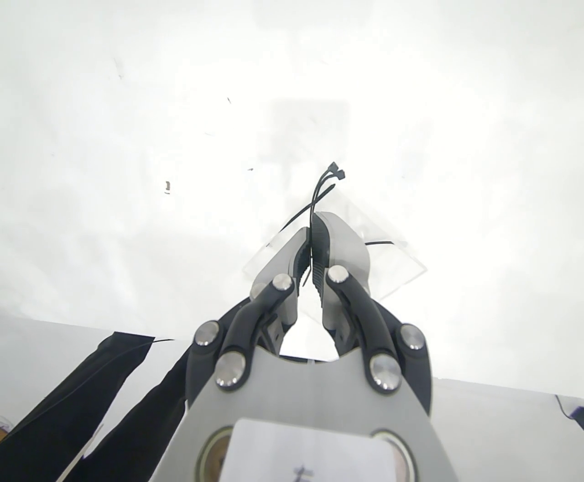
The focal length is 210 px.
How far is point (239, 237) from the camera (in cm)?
18.9
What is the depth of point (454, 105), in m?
0.129
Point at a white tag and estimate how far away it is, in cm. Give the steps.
Position in the image: (264, 451)
Opposite edges: (227, 450), (391, 450)
Size in pixels = 391 - 227 = 164 px
Physical size ≈ 3.4 cm
Depth = focal length × physical size / size in pixels = 210 × 3.4 / 164 = 4.4 cm
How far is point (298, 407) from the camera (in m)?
0.050
